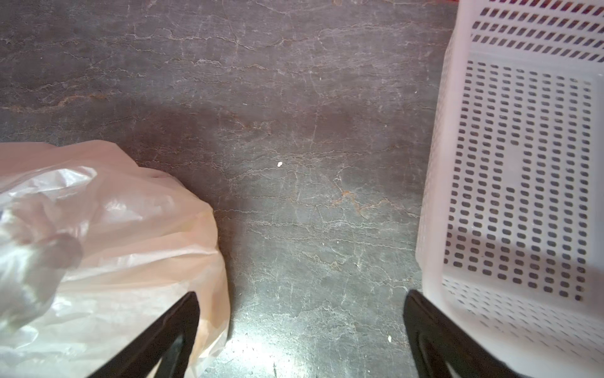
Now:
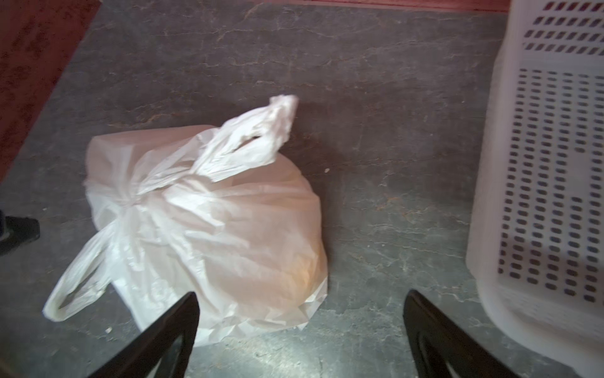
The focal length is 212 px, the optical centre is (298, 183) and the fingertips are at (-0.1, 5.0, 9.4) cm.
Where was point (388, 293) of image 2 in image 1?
[342, 291]
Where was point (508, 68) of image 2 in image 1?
[457, 61]
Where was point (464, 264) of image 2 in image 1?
[413, 256]
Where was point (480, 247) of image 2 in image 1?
[428, 240]
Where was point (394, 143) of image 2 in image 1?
[350, 135]
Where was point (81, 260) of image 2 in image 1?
out of view
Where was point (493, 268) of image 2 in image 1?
[439, 259]
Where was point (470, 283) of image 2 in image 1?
[418, 275]
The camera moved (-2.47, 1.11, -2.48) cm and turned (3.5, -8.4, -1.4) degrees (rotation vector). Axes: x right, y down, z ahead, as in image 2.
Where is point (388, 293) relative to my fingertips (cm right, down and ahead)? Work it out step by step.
In image 1: (342, 291)
Lens distortion: small
With the camera's turn undone = (342, 291) rotated by (-3.5, 8.4, 1.4) degrees = (375, 315)
Disparity in y = 315 - 293 = 22 px
Pixels from centre = 315 - 183 = 132 px
Depth = (focal length · move down - pixels from centre · move ahead) / disparity = (212 · 1.11 - 132 · (-2.48)) / 22 = (235.32 - (-327.36)) / 22 = 562.68 / 22 = 25.6 cm
Right of the camera ≈ 10.8 cm
Down from the camera ≈ 12.4 cm
From the fingertips = (right, down, depth) - fingertips = (10.8, 12.4, 25.6) - (-0.1, 5.0, 9.4) = (10.9, 7.4, 16.2) cm
Would closing now pinch that exact spot? no
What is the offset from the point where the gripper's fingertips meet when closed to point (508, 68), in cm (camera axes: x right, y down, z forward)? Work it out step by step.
In image 1: (457, 61)
Lens distortion: small
With the camera's turn undone = (457, 61) rotated by (-3.5, 8.4, 1.4) degrees = (508, 67)
Disparity in y = 67 - 68 = -1 px, too small to triangulate
Estimated depth ≈ 18.8 cm
Right of the camera ≈ 18.7 cm
Down from the camera ≈ -9.6 cm
From the fingertips = (right, down, depth) - fingertips = (18.7, -9.6, 18.8) - (-0.1, 5.0, 9.4) = (18.8, -14.6, 9.4) cm
Would closing now pinch that exact spot? no
